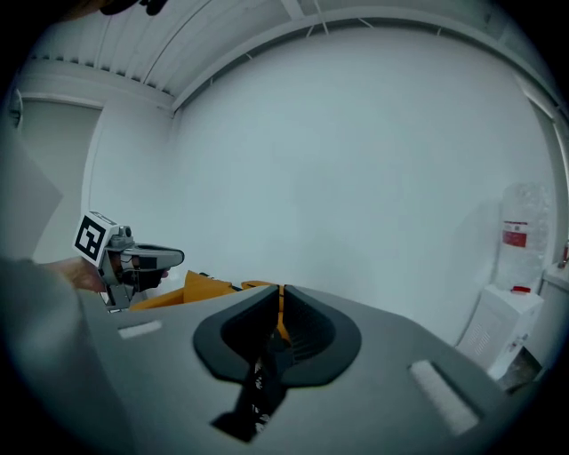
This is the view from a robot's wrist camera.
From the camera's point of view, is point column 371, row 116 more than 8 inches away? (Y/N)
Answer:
Y
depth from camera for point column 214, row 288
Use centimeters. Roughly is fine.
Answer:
Point column 214, row 288 sits about 81 centimeters away.
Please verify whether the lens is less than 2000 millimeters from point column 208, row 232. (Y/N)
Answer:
Y
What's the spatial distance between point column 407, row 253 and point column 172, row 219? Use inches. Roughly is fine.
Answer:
It's about 79 inches.
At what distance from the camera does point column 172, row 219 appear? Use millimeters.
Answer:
1287 millimeters from the camera.
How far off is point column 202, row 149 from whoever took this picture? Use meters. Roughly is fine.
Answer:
About 1.06 meters.
